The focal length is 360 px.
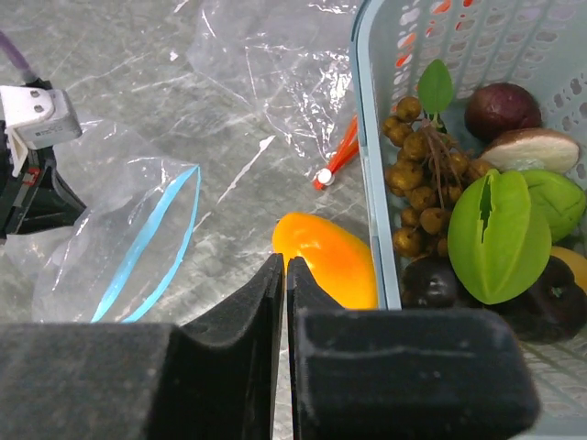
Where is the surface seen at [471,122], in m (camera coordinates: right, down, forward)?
(0.162, -0.090, 0.338)

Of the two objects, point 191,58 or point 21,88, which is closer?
point 21,88

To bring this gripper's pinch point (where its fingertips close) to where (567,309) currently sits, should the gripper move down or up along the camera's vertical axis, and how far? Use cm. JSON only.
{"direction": "down", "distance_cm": 4.3}

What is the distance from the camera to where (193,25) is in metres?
0.46

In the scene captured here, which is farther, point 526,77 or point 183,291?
point 183,291

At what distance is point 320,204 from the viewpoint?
0.39m

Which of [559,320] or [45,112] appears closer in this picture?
[559,320]

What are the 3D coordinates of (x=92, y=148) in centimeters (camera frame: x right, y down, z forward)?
(-26.4, -8.7, 45.4)

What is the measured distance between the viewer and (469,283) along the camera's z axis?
0.24 metres

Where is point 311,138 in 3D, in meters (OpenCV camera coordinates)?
(0.012, -0.088, 0.404)

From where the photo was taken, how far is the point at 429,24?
0.27 metres

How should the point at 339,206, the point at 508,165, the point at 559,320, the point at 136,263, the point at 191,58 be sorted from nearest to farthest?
the point at 559,320 → the point at 508,165 → the point at 339,206 → the point at 136,263 → the point at 191,58

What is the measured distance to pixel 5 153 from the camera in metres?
0.29

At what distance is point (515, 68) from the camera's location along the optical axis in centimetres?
31.6

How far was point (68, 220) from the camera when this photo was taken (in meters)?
0.40

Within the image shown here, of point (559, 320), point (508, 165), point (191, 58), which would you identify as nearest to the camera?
point (559, 320)

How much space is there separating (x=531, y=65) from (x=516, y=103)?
0.109ft

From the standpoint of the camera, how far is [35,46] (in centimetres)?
50.3

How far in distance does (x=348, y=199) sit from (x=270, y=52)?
0.21m

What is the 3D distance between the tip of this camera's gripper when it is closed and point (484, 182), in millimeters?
169

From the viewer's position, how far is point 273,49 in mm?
434

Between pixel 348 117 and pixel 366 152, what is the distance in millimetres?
195

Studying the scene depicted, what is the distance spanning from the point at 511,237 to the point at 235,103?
1.085ft

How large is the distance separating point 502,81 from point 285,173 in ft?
0.75

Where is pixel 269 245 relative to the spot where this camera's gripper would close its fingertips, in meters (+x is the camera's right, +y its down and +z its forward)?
(-0.031, 0.013, 0.241)

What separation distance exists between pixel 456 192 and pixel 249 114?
0.816ft

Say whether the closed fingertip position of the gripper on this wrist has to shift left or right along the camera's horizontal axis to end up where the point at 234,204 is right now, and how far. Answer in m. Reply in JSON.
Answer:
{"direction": "left", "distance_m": 0.071}
